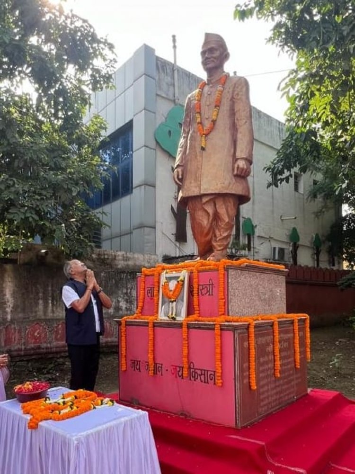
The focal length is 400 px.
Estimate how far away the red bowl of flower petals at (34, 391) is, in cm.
259.6
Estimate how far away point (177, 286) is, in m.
3.527
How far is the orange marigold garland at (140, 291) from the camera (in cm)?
390.6
